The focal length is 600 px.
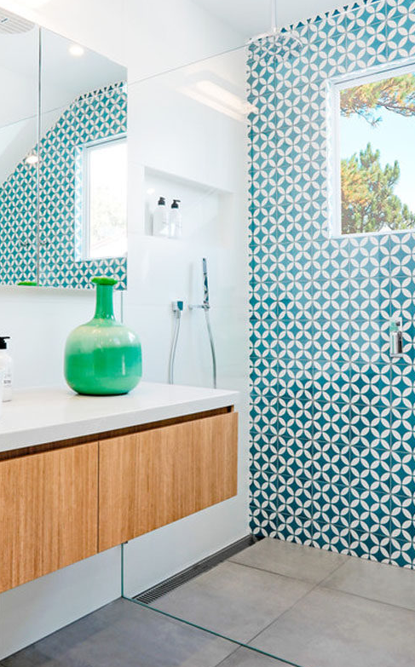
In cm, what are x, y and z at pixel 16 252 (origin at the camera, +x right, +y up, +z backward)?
(-66, 28, -201)

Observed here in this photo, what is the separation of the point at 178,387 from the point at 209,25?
1949 millimetres

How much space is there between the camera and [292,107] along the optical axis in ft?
8.00

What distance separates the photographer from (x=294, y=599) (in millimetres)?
2260

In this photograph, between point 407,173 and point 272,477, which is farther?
point 272,477

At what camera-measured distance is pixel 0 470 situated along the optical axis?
1285 millimetres

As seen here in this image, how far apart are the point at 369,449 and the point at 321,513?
36 centimetres

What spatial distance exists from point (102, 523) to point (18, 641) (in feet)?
2.69

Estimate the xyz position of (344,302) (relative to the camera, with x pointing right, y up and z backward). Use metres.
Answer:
(0.50, 0.11, -2.20)

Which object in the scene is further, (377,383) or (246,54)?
(246,54)

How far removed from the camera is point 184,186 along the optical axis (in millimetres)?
2623

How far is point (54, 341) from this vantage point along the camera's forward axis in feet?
7.30

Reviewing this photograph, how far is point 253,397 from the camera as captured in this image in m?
2.58

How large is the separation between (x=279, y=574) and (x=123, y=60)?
7.18 feet

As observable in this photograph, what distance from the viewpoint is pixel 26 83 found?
2.07 metres

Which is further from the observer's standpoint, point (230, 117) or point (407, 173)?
point (230, 117)

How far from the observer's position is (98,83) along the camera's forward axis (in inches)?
91.4

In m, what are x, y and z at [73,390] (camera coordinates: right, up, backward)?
(-0.46, -0.19, -2.00)

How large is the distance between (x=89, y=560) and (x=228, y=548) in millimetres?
585

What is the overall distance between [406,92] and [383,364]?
97cm

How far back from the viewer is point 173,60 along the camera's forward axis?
2778mm
